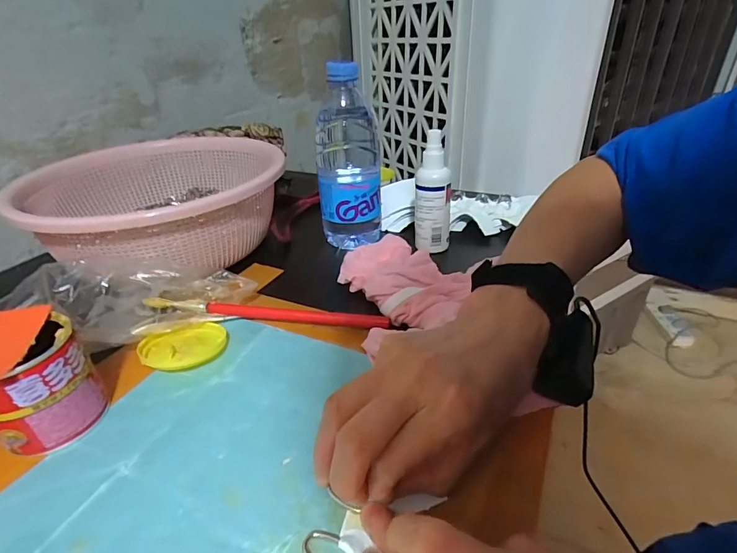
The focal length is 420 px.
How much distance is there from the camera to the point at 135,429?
0.945 ft

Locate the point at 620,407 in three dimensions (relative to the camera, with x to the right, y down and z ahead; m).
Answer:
(0.716, 0.372, 1.193)

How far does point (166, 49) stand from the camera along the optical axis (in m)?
0.64

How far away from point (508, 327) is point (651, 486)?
1.04 m

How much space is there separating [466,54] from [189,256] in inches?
20.98

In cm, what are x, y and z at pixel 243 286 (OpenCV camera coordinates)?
(-11.8, 1.0, 39.7)

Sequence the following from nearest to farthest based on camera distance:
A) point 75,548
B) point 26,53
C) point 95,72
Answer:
1. point 75,548
2. point 26,53
3. point 95,72

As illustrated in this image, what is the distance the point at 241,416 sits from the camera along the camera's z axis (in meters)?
0.29

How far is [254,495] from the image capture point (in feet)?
0.79

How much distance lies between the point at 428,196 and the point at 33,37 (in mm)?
503

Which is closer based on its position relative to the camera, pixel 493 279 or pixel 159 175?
pixel 493 279

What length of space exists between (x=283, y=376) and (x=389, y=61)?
2.402 feet

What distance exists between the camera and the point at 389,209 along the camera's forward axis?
535 mm

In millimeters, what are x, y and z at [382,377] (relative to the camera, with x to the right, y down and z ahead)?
(7, 53, 221)

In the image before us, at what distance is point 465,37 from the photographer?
0.64m

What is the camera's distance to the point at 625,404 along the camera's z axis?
3.929ft

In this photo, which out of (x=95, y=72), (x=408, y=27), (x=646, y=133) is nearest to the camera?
(x=646, y=133)

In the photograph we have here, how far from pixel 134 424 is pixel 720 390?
1.48 metres

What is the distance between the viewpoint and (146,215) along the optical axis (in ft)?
1.17

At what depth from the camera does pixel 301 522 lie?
0.23 m

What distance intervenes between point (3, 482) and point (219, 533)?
0.493 feet

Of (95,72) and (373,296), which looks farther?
(95,72)

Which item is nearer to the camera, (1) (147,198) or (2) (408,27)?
(1) (147,198)
